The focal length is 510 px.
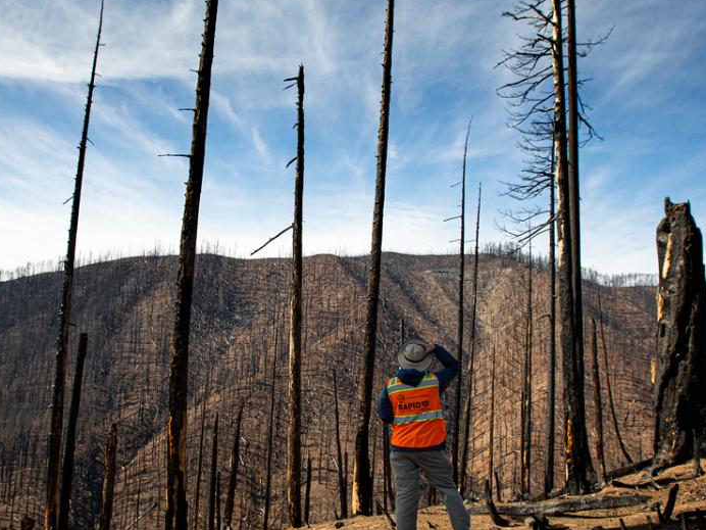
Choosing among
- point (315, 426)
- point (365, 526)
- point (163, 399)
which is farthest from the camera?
point (163, 399)

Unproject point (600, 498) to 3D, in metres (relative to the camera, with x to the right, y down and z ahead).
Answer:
(2.93, 2.84, 6.40)

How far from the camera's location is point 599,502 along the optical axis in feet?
20.8

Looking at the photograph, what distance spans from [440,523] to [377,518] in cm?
191

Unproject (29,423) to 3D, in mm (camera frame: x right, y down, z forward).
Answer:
(-41920, 20497, 59685)

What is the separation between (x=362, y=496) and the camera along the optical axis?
936 centimetres

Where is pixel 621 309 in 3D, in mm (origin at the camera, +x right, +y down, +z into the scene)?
(38017, 6813, 78193)

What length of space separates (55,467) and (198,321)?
68356mm

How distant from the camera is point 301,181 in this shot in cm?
1065

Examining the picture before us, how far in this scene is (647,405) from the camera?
4376 cm

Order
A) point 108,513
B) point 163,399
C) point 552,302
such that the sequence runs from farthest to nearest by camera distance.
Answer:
point 163,399 → point 552,302 → point 108,513

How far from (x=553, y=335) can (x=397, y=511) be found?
37.1 feet

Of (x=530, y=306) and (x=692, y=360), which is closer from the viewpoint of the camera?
(x=692, y=360)

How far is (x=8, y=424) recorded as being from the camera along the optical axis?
5912 cm

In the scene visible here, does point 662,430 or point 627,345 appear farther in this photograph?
point 627,345

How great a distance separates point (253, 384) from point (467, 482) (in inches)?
974

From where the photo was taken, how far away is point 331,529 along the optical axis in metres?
7.33

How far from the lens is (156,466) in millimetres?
43378

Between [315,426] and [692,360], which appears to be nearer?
[692,360]

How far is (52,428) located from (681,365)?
12.5 metres

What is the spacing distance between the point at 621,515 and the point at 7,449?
219ft

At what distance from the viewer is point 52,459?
9624 millimetres

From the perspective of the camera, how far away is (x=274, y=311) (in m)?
78.3
